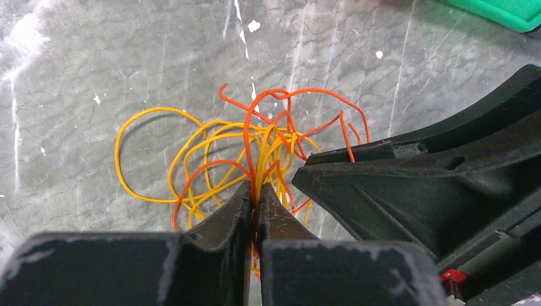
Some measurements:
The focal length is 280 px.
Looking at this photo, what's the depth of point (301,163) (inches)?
8.3 inches

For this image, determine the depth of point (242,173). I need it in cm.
19.2 centimetres

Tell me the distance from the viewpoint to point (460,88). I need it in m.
0.279 metres

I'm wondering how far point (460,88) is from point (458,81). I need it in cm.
0.9 centimetres

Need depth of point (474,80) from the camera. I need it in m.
0.286 metres

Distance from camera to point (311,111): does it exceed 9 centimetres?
yes

